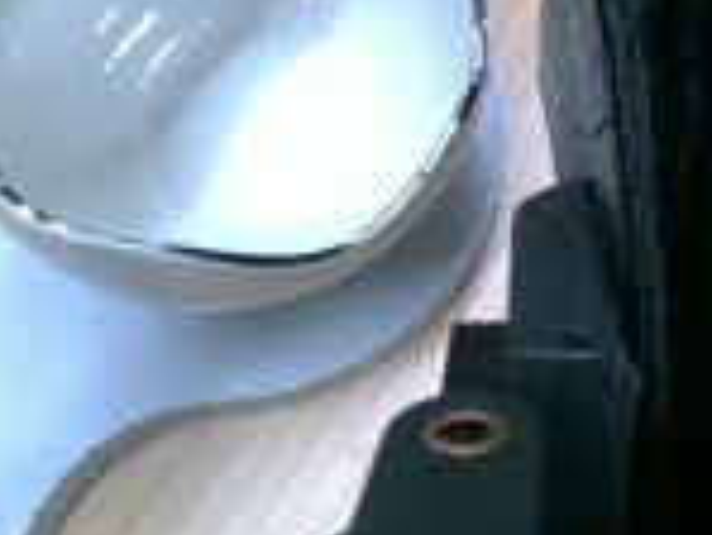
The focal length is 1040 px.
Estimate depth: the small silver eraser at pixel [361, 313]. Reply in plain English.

I can't find the small silver eraser in this picture.

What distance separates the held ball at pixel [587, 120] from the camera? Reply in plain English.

I can't see the held ball here.

Find a silver-rimmed bowl. Give the pixel, then the depth in metres.

[212, 40], 0.324 m

